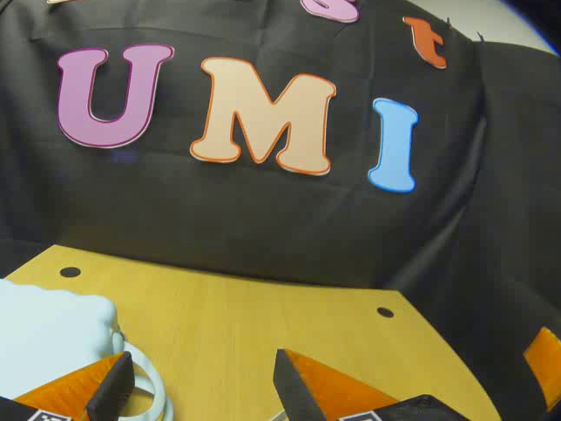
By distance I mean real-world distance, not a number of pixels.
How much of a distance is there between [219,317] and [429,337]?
0.522 metres

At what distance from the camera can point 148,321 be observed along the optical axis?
1.365ft

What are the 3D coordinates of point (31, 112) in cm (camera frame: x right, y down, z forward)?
(-56.3, -29.9, 43.1)

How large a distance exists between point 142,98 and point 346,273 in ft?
2.295

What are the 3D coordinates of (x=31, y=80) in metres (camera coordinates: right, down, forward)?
(-0.558, -0.397, 0.403)

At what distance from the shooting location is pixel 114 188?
545 millimetres

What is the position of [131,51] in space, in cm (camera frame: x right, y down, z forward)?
(-29.3, -41.6, 46.0)

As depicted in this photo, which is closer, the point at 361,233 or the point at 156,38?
the point at 156,38

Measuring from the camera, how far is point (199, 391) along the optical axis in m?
0.297

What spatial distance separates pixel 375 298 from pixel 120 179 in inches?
29.30

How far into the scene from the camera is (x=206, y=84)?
529mm

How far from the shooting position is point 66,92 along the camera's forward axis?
0.444m

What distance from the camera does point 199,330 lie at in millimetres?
437

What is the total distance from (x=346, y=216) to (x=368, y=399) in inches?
24.32

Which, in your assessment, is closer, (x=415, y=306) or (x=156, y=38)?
(x=156, y=38)

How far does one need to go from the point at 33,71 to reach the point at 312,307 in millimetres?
954

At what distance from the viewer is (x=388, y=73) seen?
2.047ft

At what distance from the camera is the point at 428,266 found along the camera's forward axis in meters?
0.762

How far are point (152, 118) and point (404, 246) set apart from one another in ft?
2.479

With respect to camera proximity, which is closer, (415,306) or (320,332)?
(320,332)

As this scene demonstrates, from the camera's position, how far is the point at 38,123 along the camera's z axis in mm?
447
